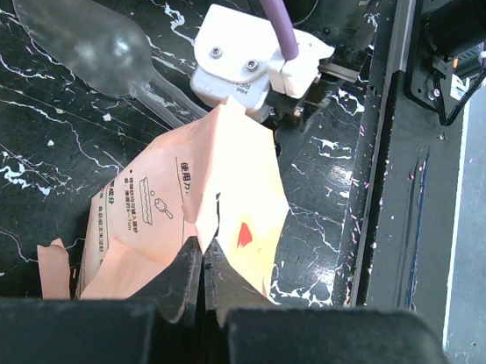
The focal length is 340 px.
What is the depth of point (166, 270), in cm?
10.3
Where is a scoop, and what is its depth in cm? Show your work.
Position in the image: (91, 39)
Opposite edges: (86, 82), (132, 22)
Size in pixels = √((132 − 86)² + (82 − 22)²) = 76 px
True size ≈ 5.9 cm
Depth = focal length × true size ÷ size in pixels = 340 × 5.9 ÷ 76 = 26.4 cm
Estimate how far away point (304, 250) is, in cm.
33.7
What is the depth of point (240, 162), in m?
0.16
